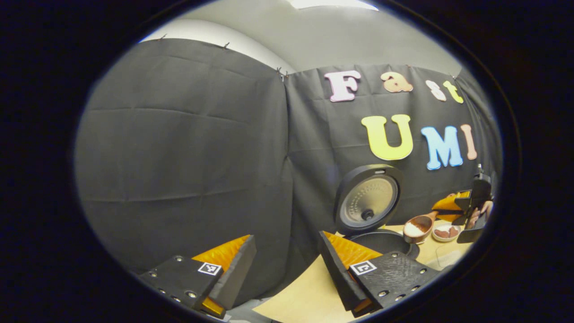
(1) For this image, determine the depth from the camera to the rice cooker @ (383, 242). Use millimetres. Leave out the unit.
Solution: 329
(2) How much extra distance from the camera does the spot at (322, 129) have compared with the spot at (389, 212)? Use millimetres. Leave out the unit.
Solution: 576
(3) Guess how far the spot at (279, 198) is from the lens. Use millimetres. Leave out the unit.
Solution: 885
